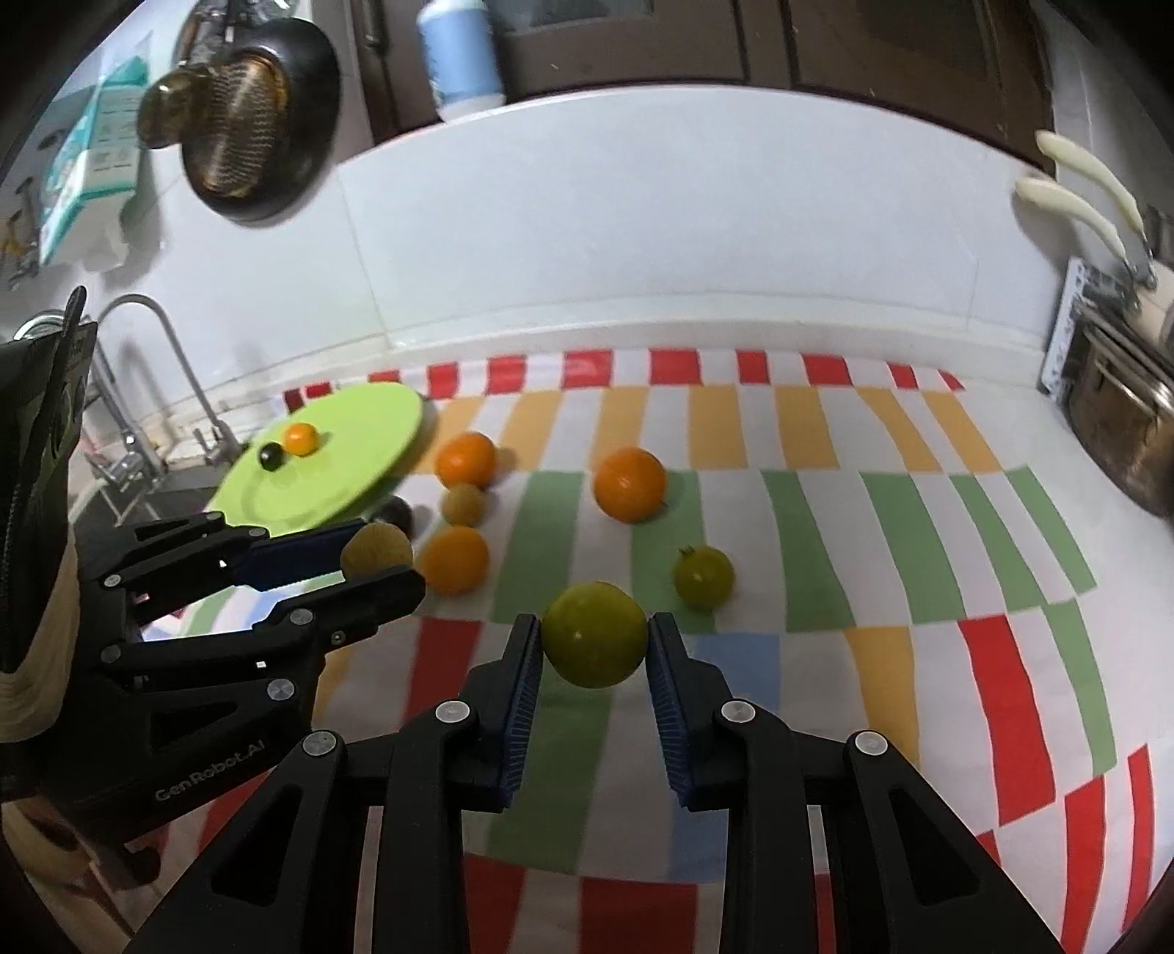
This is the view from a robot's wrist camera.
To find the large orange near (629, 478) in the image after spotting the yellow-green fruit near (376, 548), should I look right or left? right
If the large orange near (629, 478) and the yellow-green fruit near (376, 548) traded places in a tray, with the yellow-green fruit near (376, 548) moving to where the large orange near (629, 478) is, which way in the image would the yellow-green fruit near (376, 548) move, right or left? right
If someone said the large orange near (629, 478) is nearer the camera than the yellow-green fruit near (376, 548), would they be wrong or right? wrong
